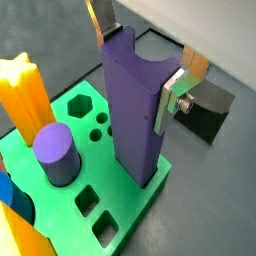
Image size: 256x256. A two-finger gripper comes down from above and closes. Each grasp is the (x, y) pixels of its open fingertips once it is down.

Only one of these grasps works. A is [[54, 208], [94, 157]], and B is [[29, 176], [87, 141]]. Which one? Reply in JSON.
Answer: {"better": "B", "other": "slips"}

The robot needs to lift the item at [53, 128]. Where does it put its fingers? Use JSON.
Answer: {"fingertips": [[35, 175], [82, 141]]}

